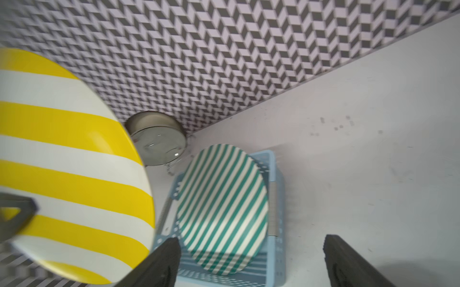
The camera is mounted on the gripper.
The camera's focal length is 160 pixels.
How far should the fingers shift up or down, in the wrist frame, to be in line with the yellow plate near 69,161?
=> up by 0.3 cm
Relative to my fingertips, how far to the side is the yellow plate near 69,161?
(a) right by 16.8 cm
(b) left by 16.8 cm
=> b
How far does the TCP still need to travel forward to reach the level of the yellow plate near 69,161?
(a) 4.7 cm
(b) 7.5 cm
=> b
